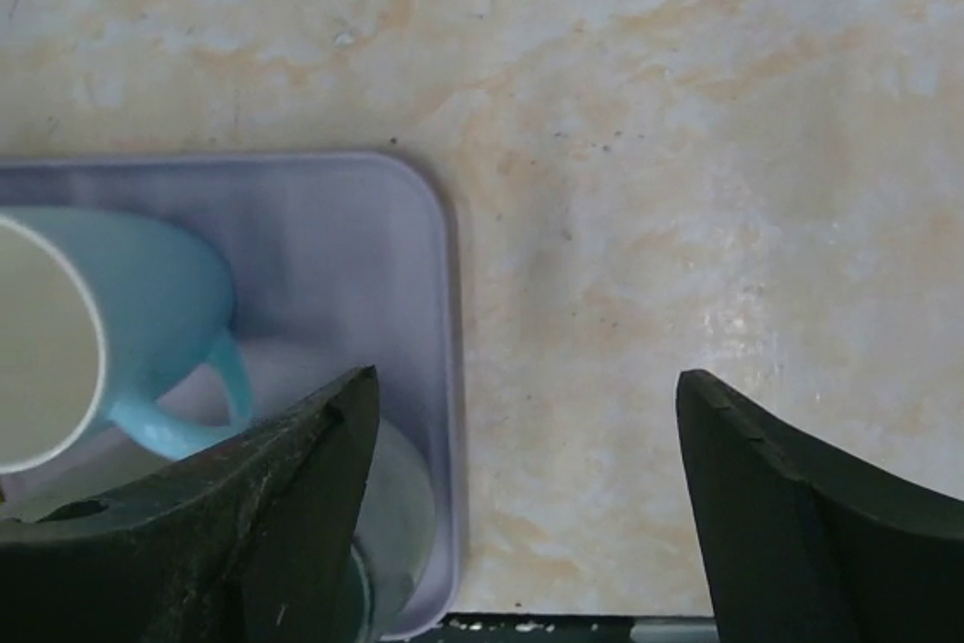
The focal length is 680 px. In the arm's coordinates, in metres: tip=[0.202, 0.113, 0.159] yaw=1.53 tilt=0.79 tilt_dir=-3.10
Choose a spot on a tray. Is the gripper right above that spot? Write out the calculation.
Tray: at (335, 239)
Spot straight below the gripper: (557, 304)
Error right in the image ≈ -0.097 m
Error up in the image ≈ 0.027 m
Image right, in the arm's axes = (cos(yaw), sin(yaw)) = (cos(1.53), sin(1.53)) = (0.041, 0.999)
Image up, in the arm's axes = (-sin(yaw), cos(yaw)) = (-0.999, 0.041)
Move = error right × image right + error up × image up = -0.097 × (0.041, 0.999) + 0.027 × (-0.999, 0.041) = (-0.031, -0.096) m
New position = tip + move = (0.202, 0.113) + (-0.031, -0.096) = (0.171, 0.017) m
Distance to move = √((-0.031)² + (-0.096)²) = 0.101 m
Lined up (within 0.02 m)? 0.101 ≥ 0.02, so no
